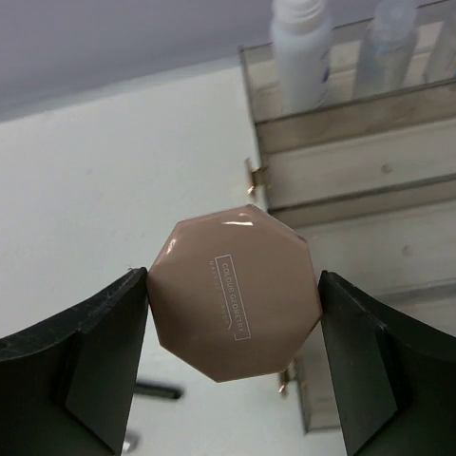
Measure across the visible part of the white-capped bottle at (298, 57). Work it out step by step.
Real size ≈ 4.0 cm
Edges: (275, 57), (329, 57)
Apparent size = 329 - 275 = 54 px
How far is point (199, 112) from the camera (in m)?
0.40
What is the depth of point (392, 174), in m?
0.34
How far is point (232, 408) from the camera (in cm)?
31.5
